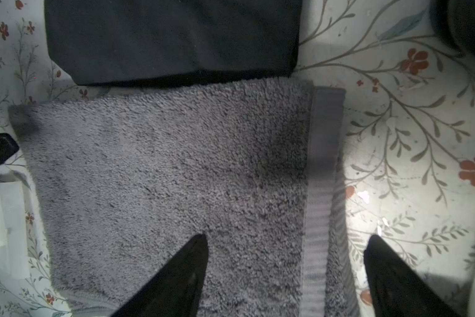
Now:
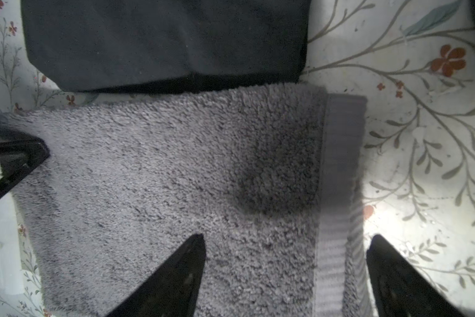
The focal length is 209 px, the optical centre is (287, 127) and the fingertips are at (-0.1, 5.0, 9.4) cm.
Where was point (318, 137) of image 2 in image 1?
[306, 120]
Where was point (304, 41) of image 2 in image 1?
[295, 43]
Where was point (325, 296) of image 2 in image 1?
[311, 260]
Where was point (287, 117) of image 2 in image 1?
[281, 104]
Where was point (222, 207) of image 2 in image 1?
[225, 183]
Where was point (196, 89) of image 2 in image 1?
[203, 82]
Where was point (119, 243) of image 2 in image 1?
[129, 222]
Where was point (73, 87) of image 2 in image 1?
[89, 81]
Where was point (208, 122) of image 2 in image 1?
[214, 109]
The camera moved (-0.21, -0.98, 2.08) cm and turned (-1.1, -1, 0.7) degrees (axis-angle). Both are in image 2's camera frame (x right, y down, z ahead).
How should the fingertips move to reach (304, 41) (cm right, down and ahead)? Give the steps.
Match in image 1: (295, 43)
Lens distortion: small
Without the rotation = (295, 43) rotated by (1.1, 1, -0.7) degrees = (298, 38)
Parallax in x = 298 - 304 = -6 px, too small to triangulate
Depth: about 11.9 cm
Right of the camera: about 1.0 cm
Down from the camera: about -4.6 cm
Offset = (right, down, depth) - fingertips = (1.0, -4.6, 11.9) - (-0.1, 5.0, 9.4) = (1.1, -9.6, 2.5) cm
If I closed now, would that point be between the fingertips? no
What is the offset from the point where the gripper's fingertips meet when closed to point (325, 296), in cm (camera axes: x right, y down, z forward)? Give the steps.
Match in image 1: (311, 260)
Lens distortion: small
Without the rotation = (311, 260) rotated by (1.1, 1, -0.7) degrees = (316, 254)
Parallax in y = 254 - 296 = -42 px
Pixels from centre = 254 - 127 = 127 px
Depth = (focal length * move down - pixels from centre * move ahead) / parallax = (209 * (-0.98) - 127 * 2.08) / (-42) = (-204.82 - 264.16) / (-42) = -468.98 / (-42) = 11.2 cm
Right of the camera: about 2.1 cm
Down from the camera: about 8.5 cm
Offset = (right, down, depth) - fingertips = (2.1, 8.5, 11.2) - (-0.1, 5.0, 9.4) = (2.2, 3.5, 1.8) cm
If I closed now, would that point be between the fingertips? no
